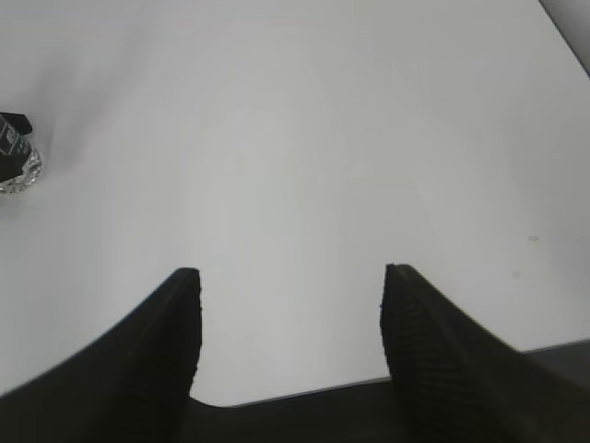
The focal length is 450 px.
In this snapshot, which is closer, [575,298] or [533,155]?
[575,298]

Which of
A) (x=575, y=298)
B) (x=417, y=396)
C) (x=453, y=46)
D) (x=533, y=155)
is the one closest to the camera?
(x=417, y=396)

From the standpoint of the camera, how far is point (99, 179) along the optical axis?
47.8 centimetres

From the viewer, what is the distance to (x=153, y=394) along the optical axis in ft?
0.278

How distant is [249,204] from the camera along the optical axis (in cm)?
44.0

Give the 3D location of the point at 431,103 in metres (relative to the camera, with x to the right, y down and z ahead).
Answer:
(0.141, -0.106, 0.478)

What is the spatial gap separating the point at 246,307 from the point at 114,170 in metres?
0.218

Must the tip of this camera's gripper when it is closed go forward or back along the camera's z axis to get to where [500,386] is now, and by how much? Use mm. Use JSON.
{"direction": "back", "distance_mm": 53}

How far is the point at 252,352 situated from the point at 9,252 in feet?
0.857

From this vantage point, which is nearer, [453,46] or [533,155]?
[533,155]

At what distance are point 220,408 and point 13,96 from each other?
1.496 feet

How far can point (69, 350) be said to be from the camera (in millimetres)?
384

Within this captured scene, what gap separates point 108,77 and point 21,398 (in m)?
0.564

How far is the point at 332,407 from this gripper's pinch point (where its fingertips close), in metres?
0.253

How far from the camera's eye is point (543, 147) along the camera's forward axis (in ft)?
1.415

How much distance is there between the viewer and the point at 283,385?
1.153 feet

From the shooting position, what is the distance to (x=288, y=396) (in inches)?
13.65

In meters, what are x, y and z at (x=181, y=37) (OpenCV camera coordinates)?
(-0.150, -0.215, 0.586)

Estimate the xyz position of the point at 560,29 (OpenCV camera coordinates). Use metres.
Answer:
(0.299, -0.198, 0.518)

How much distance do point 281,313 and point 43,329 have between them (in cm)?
20.8

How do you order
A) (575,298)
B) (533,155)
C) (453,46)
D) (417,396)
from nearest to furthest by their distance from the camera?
(417,396) < (575,298) < (533,155) < (453,46)

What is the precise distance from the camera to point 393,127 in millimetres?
468

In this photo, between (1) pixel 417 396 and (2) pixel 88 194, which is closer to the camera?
(1) pixel 417 396

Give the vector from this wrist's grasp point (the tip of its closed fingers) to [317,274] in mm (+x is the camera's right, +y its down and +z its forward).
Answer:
(19, 36, 274)

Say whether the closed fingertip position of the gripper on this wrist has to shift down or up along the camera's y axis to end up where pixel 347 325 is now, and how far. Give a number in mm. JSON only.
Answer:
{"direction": "down", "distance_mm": 73}

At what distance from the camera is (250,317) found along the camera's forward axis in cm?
38.2

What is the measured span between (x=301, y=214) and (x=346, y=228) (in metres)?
0.045
